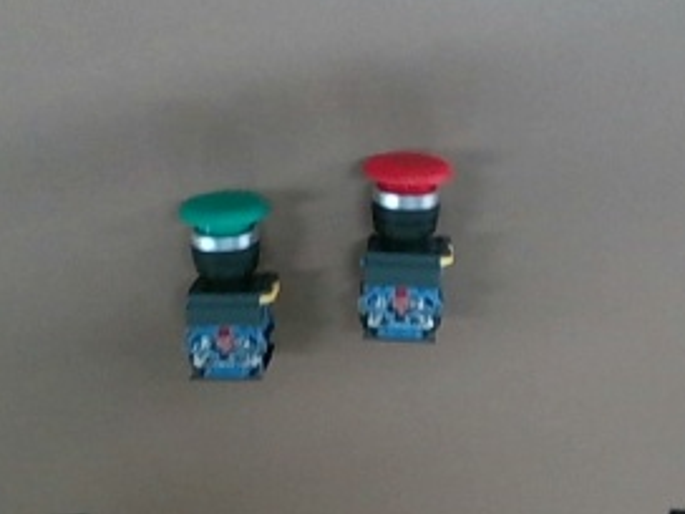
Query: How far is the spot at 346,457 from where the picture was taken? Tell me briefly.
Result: Around 476 mm.
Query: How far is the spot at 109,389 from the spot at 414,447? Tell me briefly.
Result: Around 146 mm.
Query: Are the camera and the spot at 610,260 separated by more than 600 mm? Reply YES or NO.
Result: NO
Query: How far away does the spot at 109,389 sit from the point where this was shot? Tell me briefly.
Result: About 476 mm.
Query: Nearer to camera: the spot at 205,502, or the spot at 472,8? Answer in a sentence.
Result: Pretty sure it's the spot at 472,8.
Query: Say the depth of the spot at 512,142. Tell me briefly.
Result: Roughly 428 mm.
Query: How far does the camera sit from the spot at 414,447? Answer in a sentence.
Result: It's 472 mm away.
